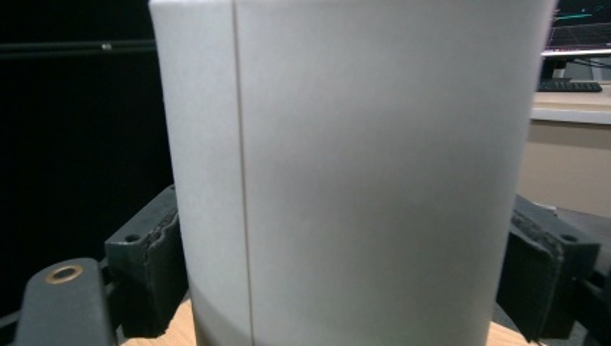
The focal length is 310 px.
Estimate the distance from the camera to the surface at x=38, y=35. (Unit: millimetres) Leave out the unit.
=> 910
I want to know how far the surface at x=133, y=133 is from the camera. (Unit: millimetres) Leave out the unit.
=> 1158
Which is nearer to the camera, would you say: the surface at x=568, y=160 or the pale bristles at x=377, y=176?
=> pale bristles not found
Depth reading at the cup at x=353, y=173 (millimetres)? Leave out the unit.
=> 49
